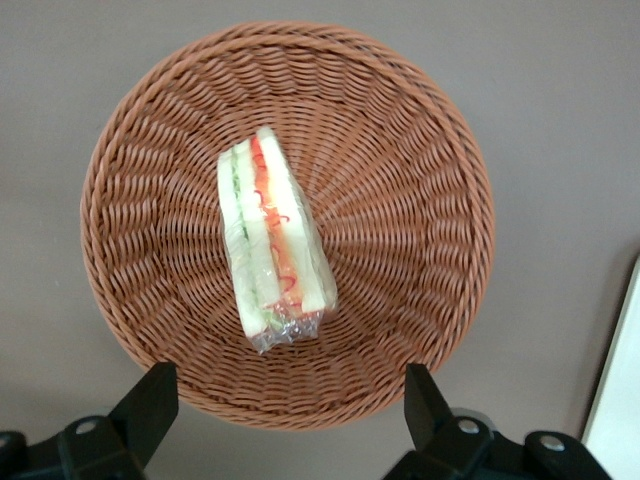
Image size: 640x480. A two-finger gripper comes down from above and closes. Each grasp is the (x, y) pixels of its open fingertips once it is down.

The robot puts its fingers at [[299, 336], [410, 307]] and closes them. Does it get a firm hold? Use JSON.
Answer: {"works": false, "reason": "finger_hits_object"}

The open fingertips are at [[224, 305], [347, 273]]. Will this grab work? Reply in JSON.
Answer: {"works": true}

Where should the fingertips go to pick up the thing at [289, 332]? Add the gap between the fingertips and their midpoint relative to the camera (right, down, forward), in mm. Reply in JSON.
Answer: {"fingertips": [[230, 300], [324, 241]], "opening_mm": 66, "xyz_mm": [-27, 15, 227]}

